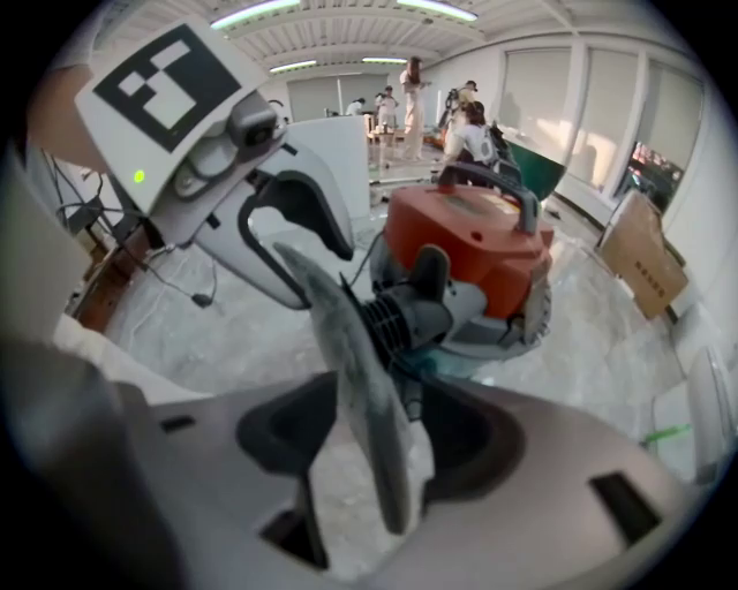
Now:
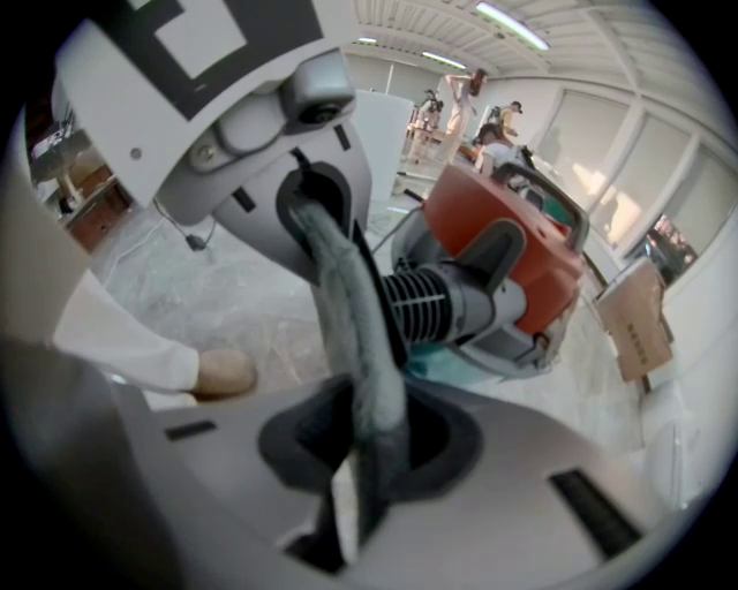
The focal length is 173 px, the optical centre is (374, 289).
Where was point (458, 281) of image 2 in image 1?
[409, 300]
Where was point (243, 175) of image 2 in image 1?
moved
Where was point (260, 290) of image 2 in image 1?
[272, 330]
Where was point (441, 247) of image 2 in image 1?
[401, 267]
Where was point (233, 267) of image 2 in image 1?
[243, 315]
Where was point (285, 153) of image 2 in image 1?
moved
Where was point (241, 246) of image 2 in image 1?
[245, 293]
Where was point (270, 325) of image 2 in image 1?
[289, 359]
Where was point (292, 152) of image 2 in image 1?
moved
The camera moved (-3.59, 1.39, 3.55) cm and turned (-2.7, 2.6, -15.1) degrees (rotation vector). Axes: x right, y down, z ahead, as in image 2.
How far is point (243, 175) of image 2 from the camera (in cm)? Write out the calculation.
Same point in image 1: it moved, so can't triangulate
Estimated depth: about 8.6 cm
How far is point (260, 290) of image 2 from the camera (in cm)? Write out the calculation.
Same point in image 1: (272, 330)
Lens distortion: too large to triangulate
Estimated depth: about 51.2 cm
